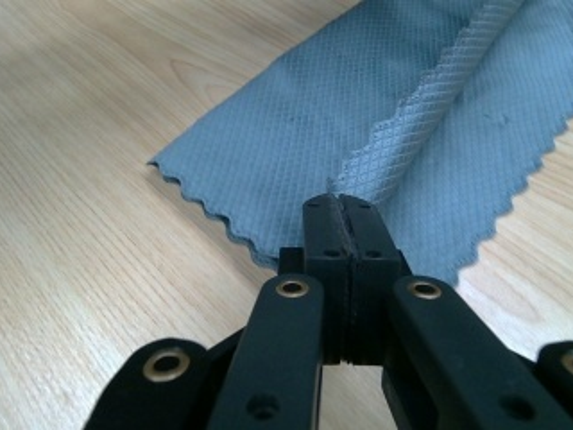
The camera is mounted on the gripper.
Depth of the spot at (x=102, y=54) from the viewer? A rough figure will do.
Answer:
about 216mm
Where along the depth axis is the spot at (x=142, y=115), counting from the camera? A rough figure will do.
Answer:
about 186mm
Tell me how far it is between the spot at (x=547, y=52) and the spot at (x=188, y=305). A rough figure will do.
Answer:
about 208mm
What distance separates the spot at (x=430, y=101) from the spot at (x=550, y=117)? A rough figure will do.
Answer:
about 55mm
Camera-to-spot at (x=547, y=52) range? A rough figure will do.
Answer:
about 190mm
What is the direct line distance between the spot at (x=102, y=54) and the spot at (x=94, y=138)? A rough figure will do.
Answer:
about 67mm
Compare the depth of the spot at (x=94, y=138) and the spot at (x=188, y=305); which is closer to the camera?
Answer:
the spot at (x=188, y=305)
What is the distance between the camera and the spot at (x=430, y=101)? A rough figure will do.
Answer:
about 166mm
